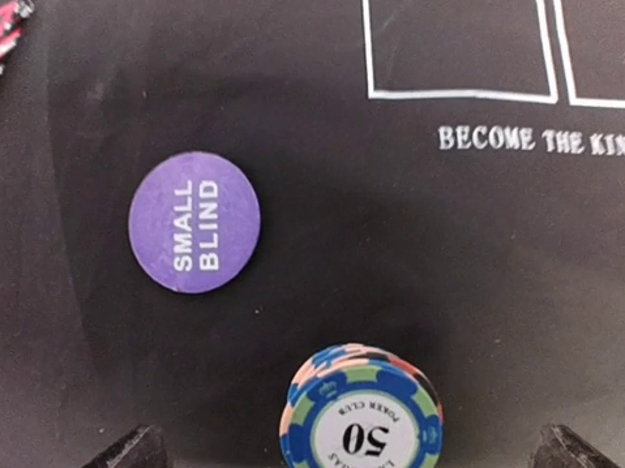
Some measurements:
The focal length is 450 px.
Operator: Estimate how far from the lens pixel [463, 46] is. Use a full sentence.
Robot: From the viewpoint of this photo, pixel [463, 46] is 14.5 centimetres away.
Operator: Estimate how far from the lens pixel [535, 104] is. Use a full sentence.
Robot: From the viewpoint of this photo, pixel [535, 104] is 14.1 centimetres away.
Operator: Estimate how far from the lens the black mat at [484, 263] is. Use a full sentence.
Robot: From the viewpoint of this photo, the black mat at [484, 263] is 13.8 centimetres away.
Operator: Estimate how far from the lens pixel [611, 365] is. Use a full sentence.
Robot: From the viewpoint of this photo, pixel [611, 365] is 13.0 centimetres away.
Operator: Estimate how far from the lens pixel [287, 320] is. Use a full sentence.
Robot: From the viewpoint of this photo, pixel [287, 320] is 14.2 centimetres away.
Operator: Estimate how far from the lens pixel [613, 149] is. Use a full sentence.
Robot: From the viewpoint of this photo, pixel [613, 149] is 13.7 centimetres away.
